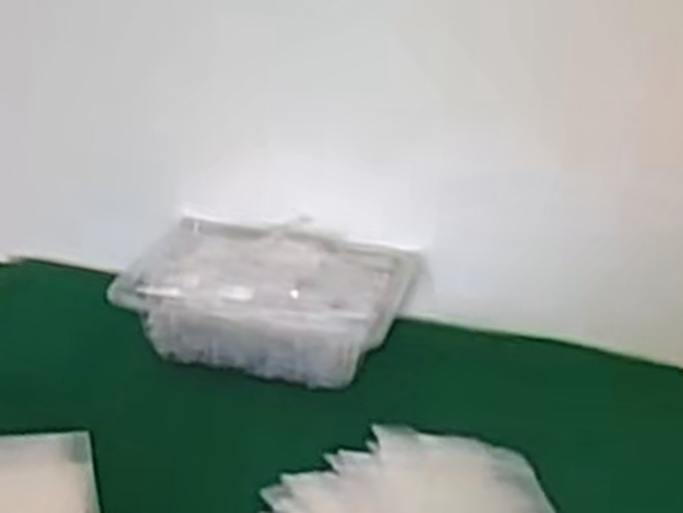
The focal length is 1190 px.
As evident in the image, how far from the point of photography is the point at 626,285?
985 mm

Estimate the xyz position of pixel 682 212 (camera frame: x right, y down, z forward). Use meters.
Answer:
(0.273, -0.034, 0.975)

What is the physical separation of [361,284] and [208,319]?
4.05 inches

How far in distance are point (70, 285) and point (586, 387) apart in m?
0.371

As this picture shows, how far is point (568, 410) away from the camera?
0.731 m

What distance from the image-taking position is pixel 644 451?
2.325 ft

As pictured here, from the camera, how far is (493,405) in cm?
73.3

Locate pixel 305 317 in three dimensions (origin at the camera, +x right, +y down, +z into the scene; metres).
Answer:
(-0.023, 0.038, 0.734)

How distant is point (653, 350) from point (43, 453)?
1.756 feet

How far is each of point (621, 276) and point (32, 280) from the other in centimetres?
47.0

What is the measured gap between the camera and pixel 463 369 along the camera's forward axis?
735 mm

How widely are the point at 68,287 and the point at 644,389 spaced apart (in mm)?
405

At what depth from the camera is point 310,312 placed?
0.737m

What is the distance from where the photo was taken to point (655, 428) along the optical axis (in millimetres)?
720

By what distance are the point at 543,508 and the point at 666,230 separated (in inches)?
16.15

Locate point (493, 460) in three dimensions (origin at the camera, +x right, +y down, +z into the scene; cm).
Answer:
(8.2, 11.1, 64.9)

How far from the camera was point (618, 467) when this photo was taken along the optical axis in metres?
0.702

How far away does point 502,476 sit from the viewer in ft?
2.113
